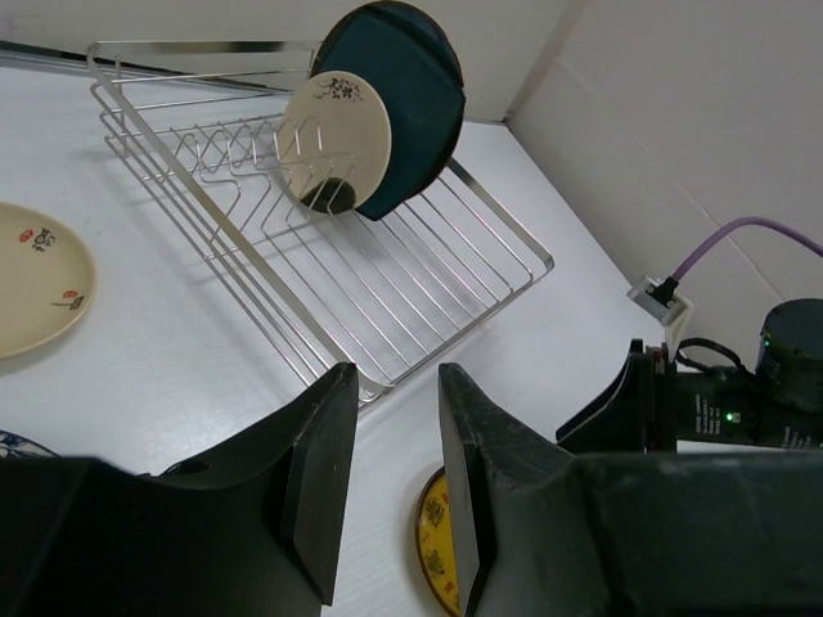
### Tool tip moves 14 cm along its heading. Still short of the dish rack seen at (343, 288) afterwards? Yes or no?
Yes

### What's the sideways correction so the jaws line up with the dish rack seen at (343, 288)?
Maybe 7.1 cm left.

